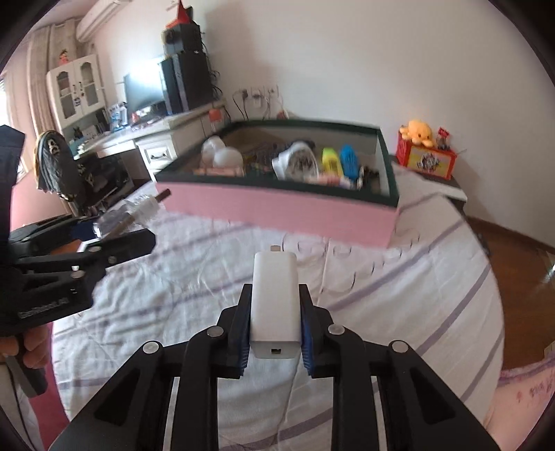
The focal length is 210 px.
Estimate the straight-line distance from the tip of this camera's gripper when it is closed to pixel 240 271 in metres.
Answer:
0.06

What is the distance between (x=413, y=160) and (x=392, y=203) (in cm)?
104.3

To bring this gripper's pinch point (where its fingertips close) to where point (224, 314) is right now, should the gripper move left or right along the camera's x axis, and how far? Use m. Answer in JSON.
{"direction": "left", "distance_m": 0.023}

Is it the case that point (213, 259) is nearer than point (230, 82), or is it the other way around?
point (213, 259)

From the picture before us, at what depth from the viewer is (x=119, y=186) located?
4.855 feet

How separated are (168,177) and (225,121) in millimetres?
1254

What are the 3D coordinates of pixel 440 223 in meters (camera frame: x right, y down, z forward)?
(0.201, -0.017, 0.200)

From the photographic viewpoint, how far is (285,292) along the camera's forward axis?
0.323 ft

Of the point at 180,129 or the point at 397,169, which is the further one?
the point at 180,129

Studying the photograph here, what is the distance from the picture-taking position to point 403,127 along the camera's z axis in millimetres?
957

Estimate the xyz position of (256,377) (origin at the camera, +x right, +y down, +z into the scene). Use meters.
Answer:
(-0.011, 0.092, 0.119)

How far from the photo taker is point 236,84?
1099 mm

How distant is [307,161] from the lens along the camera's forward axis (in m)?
0.26

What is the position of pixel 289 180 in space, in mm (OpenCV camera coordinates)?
(14, -50, 183)

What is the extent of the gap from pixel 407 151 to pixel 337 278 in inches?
41.88

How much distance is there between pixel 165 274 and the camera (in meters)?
0.19

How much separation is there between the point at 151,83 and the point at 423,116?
70.57 inches

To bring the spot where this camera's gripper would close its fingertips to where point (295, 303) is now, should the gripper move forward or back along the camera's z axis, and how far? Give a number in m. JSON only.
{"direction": "back", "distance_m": 0.034}

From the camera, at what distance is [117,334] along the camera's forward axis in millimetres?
139

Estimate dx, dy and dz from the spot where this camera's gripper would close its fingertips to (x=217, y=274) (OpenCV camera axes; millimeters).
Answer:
(-51, -3, 56)

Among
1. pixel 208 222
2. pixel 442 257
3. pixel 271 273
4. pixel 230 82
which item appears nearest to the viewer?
pixel 271 273

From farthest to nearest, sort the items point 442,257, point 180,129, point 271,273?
point 180,129, point 442,257, point 271,273

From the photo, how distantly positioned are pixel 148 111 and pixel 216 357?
1936mm

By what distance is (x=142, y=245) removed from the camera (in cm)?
12.5

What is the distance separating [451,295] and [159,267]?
280 millimetres

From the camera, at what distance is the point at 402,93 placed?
2.708ft

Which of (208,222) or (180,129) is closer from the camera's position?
(208,222)
